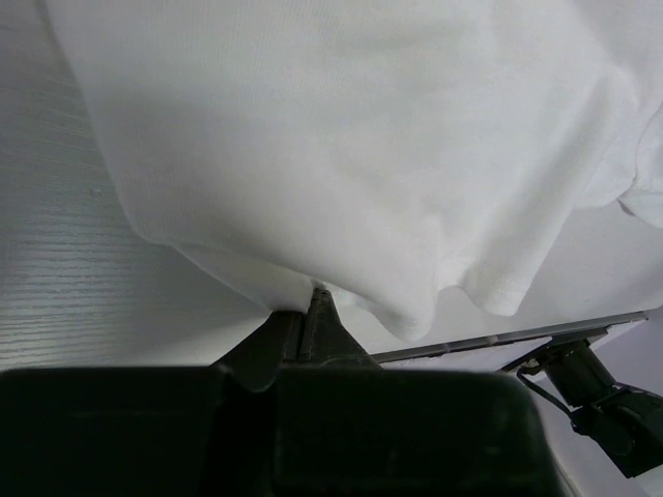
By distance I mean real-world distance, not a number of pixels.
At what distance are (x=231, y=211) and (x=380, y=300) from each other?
0.08 m

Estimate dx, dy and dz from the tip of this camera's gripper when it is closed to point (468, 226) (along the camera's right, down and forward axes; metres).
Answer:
(0.061, -0.027, 0.005)

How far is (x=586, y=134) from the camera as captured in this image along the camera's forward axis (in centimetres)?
13.0

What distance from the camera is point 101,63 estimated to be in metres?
0.07

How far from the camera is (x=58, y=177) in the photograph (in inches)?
3.07

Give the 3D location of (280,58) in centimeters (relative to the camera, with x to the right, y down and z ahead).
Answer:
(-0.8, -3.6, 7.6)

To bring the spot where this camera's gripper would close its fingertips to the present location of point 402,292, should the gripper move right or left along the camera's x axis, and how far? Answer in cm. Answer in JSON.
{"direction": "right", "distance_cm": 3.7}

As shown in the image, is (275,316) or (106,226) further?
(275,316)

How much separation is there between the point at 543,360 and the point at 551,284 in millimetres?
274

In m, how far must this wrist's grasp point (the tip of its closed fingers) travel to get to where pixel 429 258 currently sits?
0.05

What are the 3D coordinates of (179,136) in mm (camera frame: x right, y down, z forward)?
(-28, -23, 80)

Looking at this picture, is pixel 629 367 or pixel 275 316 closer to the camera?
pixel 275 316

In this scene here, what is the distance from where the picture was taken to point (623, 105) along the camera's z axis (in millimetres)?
126

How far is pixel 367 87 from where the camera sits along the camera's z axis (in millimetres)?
90

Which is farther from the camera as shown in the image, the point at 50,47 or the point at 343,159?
the point at 343,159

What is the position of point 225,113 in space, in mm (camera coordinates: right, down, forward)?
(-19, -27, 80)

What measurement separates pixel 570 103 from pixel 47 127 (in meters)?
0.13

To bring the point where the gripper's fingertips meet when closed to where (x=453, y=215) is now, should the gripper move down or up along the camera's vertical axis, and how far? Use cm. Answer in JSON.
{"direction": "up", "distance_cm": 3.0}

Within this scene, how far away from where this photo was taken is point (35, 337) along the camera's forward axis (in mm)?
112

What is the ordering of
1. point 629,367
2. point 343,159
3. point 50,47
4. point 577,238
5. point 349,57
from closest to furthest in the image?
1. point 50,47
2. point 349,57
3. point 343,159
4. point 577,238
5. point 629,367

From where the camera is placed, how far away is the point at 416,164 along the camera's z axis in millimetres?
117

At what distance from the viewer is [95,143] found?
0.07 m

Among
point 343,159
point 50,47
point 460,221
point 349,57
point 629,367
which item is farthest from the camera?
point 629,367

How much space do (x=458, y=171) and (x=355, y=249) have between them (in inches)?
1.58

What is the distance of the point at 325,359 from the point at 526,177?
10.5 centimetres

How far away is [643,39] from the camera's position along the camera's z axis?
0.11 meters

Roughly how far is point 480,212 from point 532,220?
2.4cm
